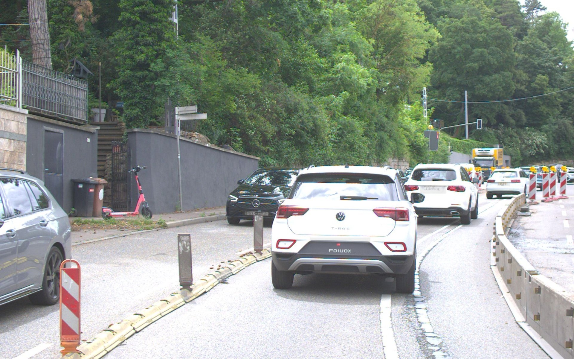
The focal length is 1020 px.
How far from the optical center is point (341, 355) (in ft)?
28.0

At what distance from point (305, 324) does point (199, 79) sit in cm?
1968

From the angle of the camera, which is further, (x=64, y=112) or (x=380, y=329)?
(x=64, y=112)

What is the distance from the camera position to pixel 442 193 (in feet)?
87.6

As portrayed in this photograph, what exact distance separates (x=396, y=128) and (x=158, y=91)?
3718 cm

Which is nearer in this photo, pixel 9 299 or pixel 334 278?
pixel 9 299

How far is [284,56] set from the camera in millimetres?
42063

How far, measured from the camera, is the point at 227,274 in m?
13.8

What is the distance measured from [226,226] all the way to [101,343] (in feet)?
53.5

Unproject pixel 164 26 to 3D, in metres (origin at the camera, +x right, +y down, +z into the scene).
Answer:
(-3.38, -4.14, 28.63)

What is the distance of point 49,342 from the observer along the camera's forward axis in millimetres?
8789

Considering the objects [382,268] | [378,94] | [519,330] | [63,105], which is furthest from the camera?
[378,94]

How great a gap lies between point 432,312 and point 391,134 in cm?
5160

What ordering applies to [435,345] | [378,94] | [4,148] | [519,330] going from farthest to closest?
[378,94] → [4,148] → [519,330] → [435,345]

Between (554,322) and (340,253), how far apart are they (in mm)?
3229

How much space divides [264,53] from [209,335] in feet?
112

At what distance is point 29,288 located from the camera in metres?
10.1

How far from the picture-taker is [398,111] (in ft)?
217

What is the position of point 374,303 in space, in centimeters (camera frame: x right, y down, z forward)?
(103, 146, 1180)

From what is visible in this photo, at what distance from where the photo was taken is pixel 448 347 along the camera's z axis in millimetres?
9050

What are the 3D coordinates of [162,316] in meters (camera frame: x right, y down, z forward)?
(-1.22, 1.39, 10.20)

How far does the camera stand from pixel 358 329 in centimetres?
993

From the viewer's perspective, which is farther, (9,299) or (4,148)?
(4,148)
